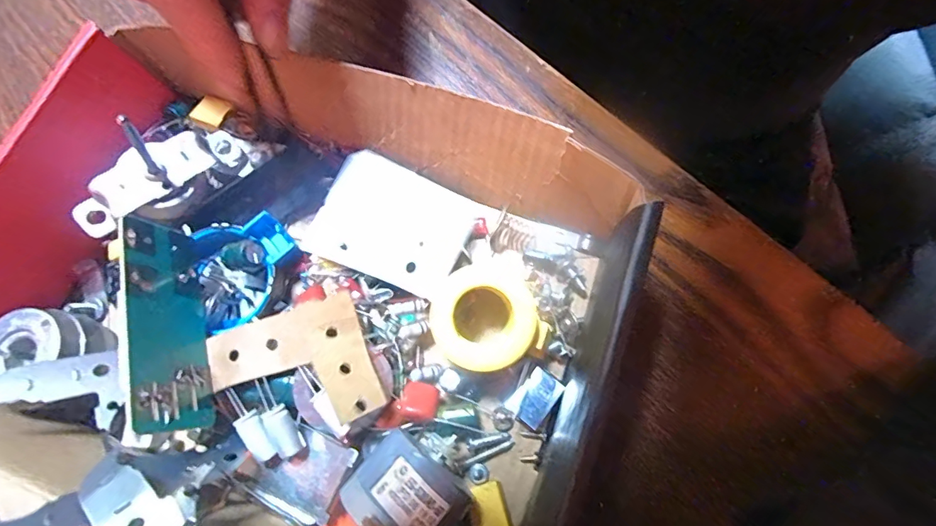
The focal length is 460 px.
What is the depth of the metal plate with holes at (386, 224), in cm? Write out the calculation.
Endpoints: (324, 198), (461, 263)
Physical size ≈ 5.5 cm
Size in the image = √((461 − 324)² + (263 − 198)²) = 152 px
Depth = focal length × physical size / size in the image = 460 × 5.5 / 152 = 16.6 cm
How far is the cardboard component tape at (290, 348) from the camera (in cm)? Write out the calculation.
Endpoints: (213, 390), (363, 336)
Physical size ≈ 5.0 cm
Size in the image = √((363 − 213)² + (390 − 336)²) = 159 px
Depth = focal length × physical size / size in the image = 460 × 5.0 / 159 = 14.5 cm
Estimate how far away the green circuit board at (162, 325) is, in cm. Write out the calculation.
Endpoints: (151, 221), (173, 431)
Physical size ≈ 6.5 cm
Size in the image = √((173 − 151)² + (431 − 221)²) = 211 px
Depth = focal length × physical size / size in the image = 460 × 6.5 / 211 = 14.2 cm
